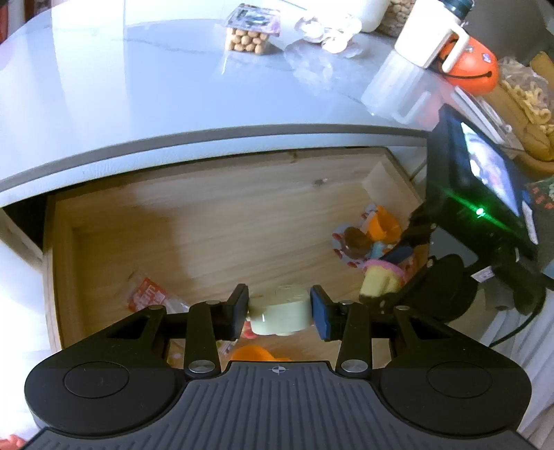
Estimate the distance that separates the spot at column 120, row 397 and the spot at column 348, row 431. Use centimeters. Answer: Close to 4.9 centimeters.
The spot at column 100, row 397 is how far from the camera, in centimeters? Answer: About 3.9 centimeters from the camera.
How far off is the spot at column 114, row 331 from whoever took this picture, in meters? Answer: The depth is 0.069 meters.
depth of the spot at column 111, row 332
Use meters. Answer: Approximately 0.068 meters.
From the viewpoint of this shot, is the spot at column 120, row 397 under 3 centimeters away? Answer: no
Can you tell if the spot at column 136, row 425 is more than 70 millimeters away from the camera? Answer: no
